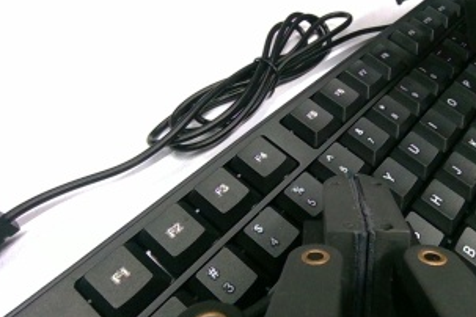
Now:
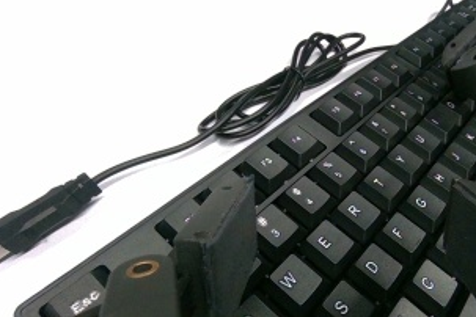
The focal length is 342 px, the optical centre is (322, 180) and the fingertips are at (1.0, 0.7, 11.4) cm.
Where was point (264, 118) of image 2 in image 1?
[229, 123]
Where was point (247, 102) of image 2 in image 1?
[208, 104]
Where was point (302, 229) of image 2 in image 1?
[263, 278]
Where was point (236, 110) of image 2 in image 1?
[194, 114]
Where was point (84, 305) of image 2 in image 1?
out of view
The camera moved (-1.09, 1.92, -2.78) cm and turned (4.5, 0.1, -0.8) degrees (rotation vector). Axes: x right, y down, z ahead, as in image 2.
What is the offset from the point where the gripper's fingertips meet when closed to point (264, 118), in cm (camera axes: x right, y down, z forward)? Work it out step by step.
In image 1: (229, 123)
Lens distortion: small
With the camera's turn undone = (229, 123) rotated by (-4.5, -0.1, 0.8) degrees = (230, 149)
Shift in x = 230 - 264 = -34 px
Pixels from centre = 230 - 322 = -92 px
Depth = (focal length * move right - pixels from centre * move ahead) / shift = (342 * (-1.09) - (-92) * (-2.78)) / (-34) = (-372.78 - 255.76) / (-34) = -628.54 / (-34) = 18.5 cm
Right of the camera = (x - centre x) * depth / focal length = (264 - 322) * 18.5 / 342 = -3.1 cm
Down from the camera = (y - centre y) * depth / focal length = (118 - 180) * 18.5 / 342 = -3.4 cm
From the fingertips = (right, down, depth) - fingertips = (-3.1, -3.4, 18.5) - (1.0, 0.7, 11.4) = (-4.1, -4.1, 7.1) cm
Between the fingers? no
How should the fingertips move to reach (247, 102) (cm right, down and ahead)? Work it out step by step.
In image 1: (208, 104)
Lens distortion: small
With the camera's turn undone = (208, 104) rotated by (-4.5, -0.1, 0.8) degrees = (210, 130)
Shift in x = 210 - 247 = -37 px
Pixels from centre = 210 - 322 = -112 px
Depth = (focal length * move right - pixels from centre * move ahead) / shift = (342 * (-1.09) - (-112) * (-2.78)) / (-37) = (-372.78 - 311.36) / (-37) = -684.14 / (-37) = 18.5 cm
Right of the camera = (x - centre x) * depth / focal length = (247 - 322) * 18.5 / 342 = -4.1 cm
Down from the camera = (y - centre y) * depth / focal length = (102 - 180) * 18.5 / 342 = -4.2 cm
From the fingertips = (right, down, depth) - fingertips = (-4.1, -4.2, 18.5) - (1.0, 0.7, 11.4) = (-5.1, -4.9, 7.1) cm
Between the fingers? no
